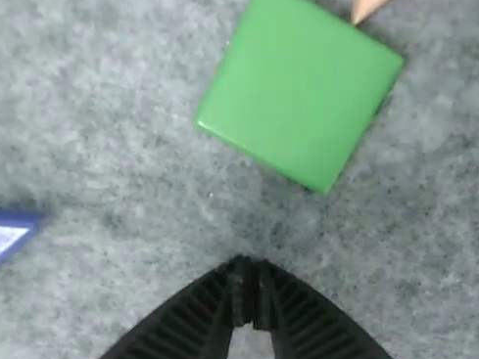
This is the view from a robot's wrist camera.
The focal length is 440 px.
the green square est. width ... 3 cm.
